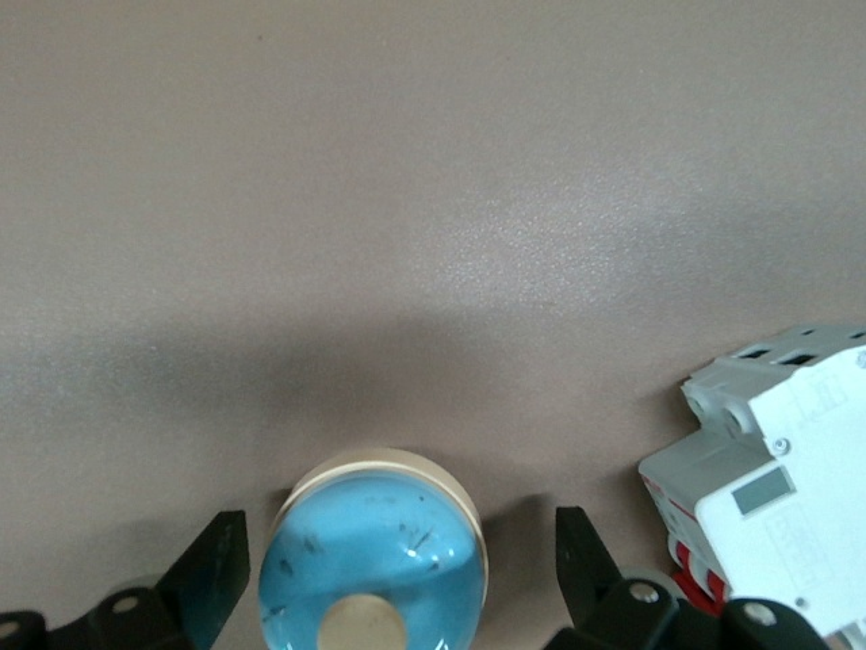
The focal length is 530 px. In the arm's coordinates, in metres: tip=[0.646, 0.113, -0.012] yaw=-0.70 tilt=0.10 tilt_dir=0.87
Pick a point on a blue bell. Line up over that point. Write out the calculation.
Blue bell: at (376, 555)
Spot straight below the gripper: (401, 517)
Gap right in the image ≈ -0.003 m
Gap up in the image ≈ 0.008 m (measured in the arm's xy plane; from this camera angle, the point appears below the landing spot)
Image right, in the arm's axes = (cos(yaw), sin(yaw)) = (cos(-0.70), sin(-0.70)) = (0.765, -0.644)
Image up, in the arm's axes = (-sin(yaw), cos(yaw)) = (0.644, 0.765)
Move = gap right * image right + gap up * image up = -0.003 * (0.765, -0.644) + 0.008 * (0.644, 0.765) = (0.003, 0.008) m
Target = tip + move = (0.646, 0.113) + (0.003, 0.008) = (0.649, 0.121) m
Distance to move = sqrt(0.003^2 + 0.008^2) = 0.009 m
Lined up before the move (within 0.02 m)? 0.009 < 0.02, so yes
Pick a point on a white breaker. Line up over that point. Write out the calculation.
White breaker: at (780, 496)
Spot straight below the gripper: (401, 517)
Gap right in the image ≈ 0.092 m
Gap up in the image ≈ 0.020 m
Image right, in the arm's axes = (cos(yaw), sin(yaw)) = (cos(-0.70), sin(-0.70)) = (0.765, -0.644)
Image up, in the arm's axes = (-sin(yaw), cos(yaw)) = (0.644, 0.765)
Move = gap right * image right + gap up * image up = 0.092 * (0.765, -0.644) + 0.020 * (0.644, 0.765) = (0.083, -0.044) m
Target = tip + move = (0.646, 0.113) + (0.083, -0.044) = (0.729, 0.069) m
Distance to move = sqrt(0.083^2 + (-0.044)^2) = 0.094 m
Lined up before the move (within 0.02 m)? 0.094 >= 0.02, so no
